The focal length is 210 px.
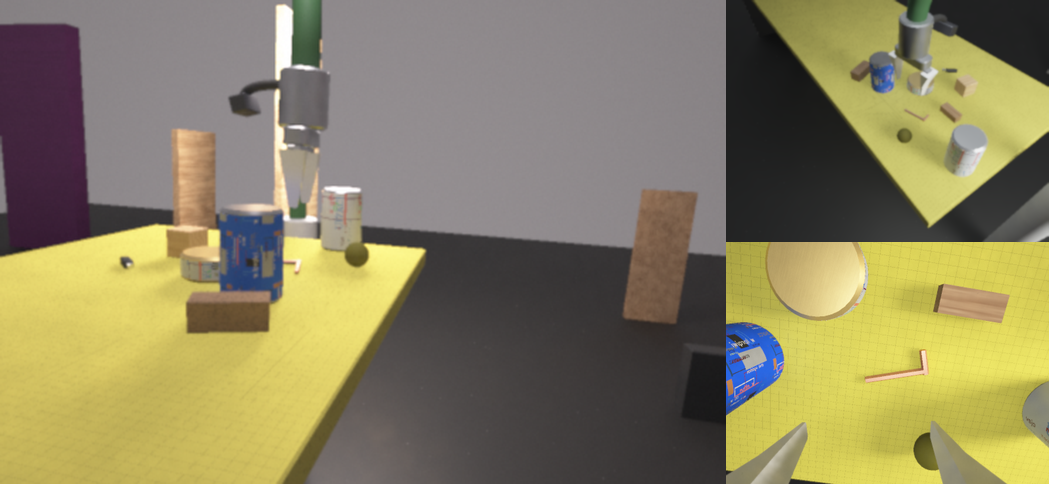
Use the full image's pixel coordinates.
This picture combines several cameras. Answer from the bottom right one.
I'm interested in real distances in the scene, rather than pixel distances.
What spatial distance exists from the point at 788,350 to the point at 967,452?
9.63 inches

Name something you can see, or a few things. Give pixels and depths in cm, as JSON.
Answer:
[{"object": "can", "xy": [816, 267], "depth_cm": 17.2}, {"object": "hex key", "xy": [904, 373], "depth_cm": 22.7}, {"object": "ball", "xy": [925, 452], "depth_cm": 22.1}, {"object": "block", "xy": [971, 303], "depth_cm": 19.3}]

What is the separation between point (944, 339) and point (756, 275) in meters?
0.203

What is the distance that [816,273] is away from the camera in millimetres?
174

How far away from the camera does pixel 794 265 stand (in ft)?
0.564

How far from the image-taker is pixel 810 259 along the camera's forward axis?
171mm

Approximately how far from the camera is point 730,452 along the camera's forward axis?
26.5 centimetres

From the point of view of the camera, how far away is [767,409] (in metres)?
0.247

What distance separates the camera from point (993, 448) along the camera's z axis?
0.260 metres

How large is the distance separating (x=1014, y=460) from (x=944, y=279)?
0.238 m

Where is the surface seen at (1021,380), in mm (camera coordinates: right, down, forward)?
(150, 19, 235)

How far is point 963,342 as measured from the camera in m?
0.224

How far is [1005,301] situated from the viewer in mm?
192

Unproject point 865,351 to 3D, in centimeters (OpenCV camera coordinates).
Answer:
(-2.5, -1.3, 22.7)
